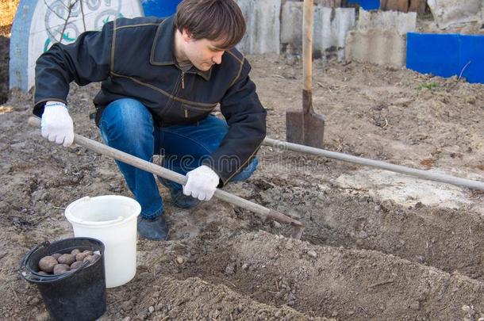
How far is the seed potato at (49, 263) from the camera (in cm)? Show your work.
Opposite edges: (38, 263), (58, 263)
Actual size ≈ 7.9 cm
Size in the image = 58 − 38 = 20 px
Focal length ≈ 560 px
Distance from the camera = focal length × actual size / size in the image = 560 × 7.9 / 20 = 221.2 cm
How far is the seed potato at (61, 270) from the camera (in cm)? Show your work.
Opposite edges: (53, 269), (69, 268)
Actual size ≈ 6.6 cm
Size in the image = √((69 − 53)² + (269 − 268)²) = 16 px
Distance from the camera = focal length × actual size / size in the image = 560 × 6.6 / 16 = 231.0 cm
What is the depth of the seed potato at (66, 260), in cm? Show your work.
Opposite edges: (58, 257), (75, 260)
Actual size ≈ 7.1 cm
Size in the image = √((75 − 58)² + (260 − 257)²) = 17 px
Distance from the camera = focal length × actual size / size in the image = 560 × 7.1 / 17 = 233.9 cm
